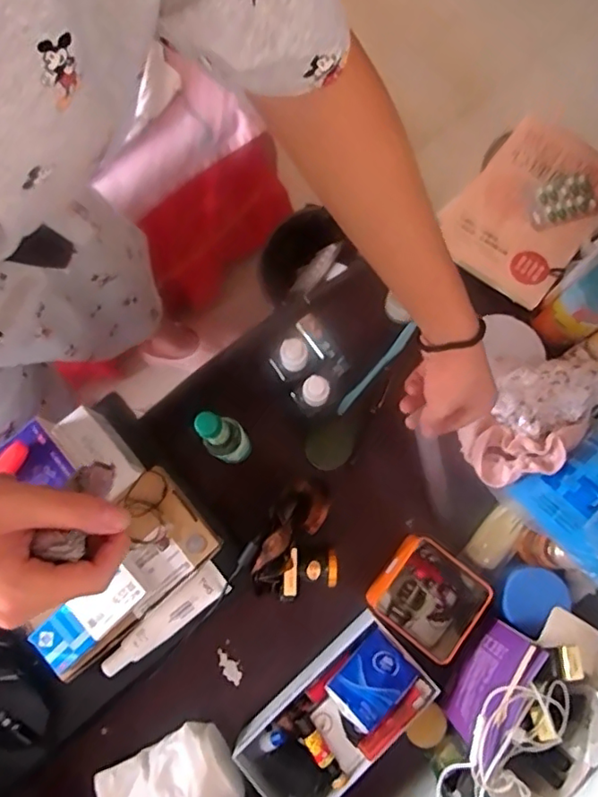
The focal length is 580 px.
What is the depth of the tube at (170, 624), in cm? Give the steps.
Edges: (104, 674), (221, 572)
True size: about 15.8 cm
Apparent size = sqrt((221 - 104)^2 + (674 - 572)^2) = 155 px
Distance from the camera = focal length * true size / apparent size = 580 * 15.8 / 155 = 59.1 cm
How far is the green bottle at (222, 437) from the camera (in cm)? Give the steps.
Edges: (205, 411), (240, 463)
True size: about 6.1 cm
Apparent size = sqrt((240 - 205)^2 + (463 - 411)^2) = 63 px
Distance from the camera = focal length * true size / apparent size = 580 * 6.1 / 63 = 56.2 cm
